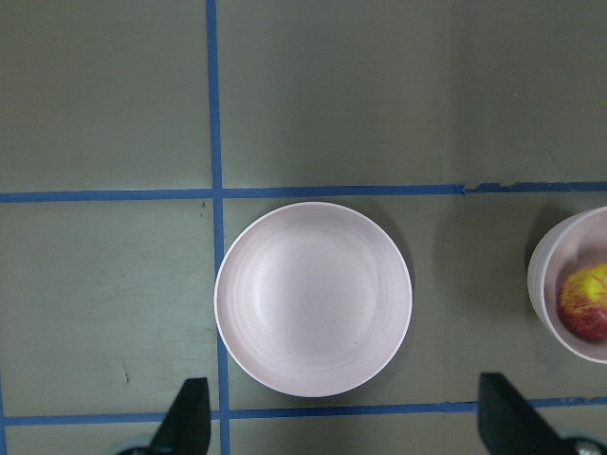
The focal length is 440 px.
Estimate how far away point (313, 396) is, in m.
0.45
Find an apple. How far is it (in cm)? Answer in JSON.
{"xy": [582, 293], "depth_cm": 42.1}
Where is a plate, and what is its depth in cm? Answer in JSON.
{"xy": [315, 299], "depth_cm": 46.8}
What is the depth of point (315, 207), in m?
0.44
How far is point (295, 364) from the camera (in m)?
0.47
